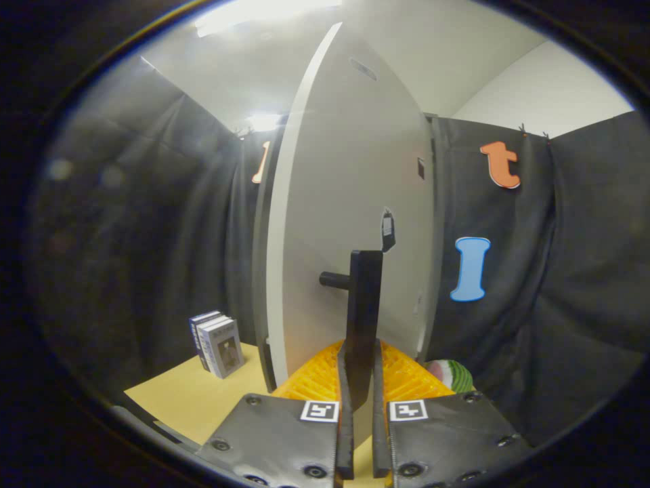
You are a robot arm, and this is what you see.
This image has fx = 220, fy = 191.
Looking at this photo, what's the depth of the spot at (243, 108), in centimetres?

~193.3 centimetres

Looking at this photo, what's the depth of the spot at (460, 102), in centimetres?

~149.6 centimetres

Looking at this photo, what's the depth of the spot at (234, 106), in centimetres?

~186.8 centimetres

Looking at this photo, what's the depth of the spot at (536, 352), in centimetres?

~52.1 centimetres

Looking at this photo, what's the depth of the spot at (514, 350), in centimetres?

~65.5 centimetres

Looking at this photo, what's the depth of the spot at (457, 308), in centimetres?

~75.2 centimetres

